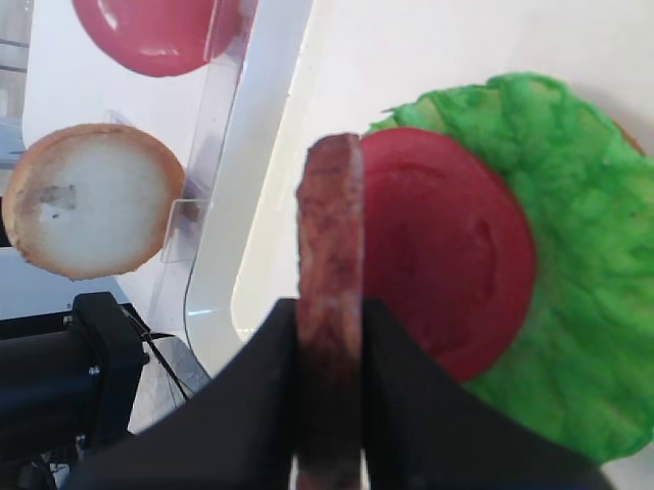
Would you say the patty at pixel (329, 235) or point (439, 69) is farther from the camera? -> point (439, 69)
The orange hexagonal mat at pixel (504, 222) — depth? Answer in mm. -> can't see any orange hexagonal mat
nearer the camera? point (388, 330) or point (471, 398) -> point (471, 398)
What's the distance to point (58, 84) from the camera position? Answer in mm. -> 517 millimetres
